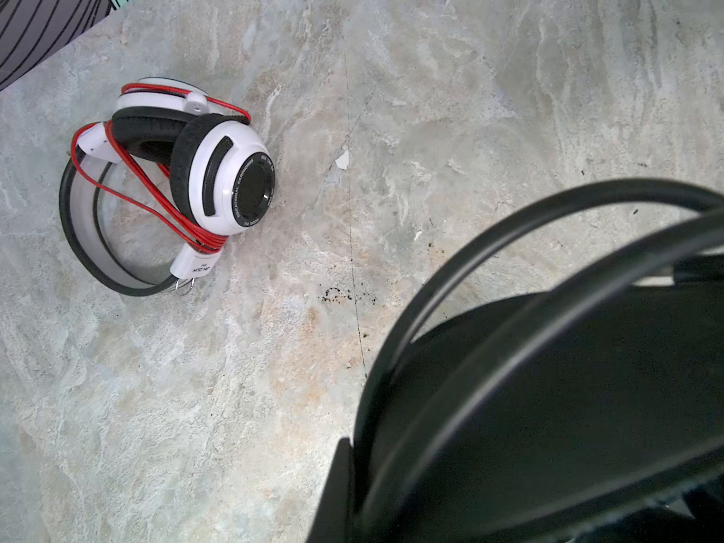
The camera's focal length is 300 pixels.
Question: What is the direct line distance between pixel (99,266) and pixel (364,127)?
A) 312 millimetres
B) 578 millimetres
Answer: A

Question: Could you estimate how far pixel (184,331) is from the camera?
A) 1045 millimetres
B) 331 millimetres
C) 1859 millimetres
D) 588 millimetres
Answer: B

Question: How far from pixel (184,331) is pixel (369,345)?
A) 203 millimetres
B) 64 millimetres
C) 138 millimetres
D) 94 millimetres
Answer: A

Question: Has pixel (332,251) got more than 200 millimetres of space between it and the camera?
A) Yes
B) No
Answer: A

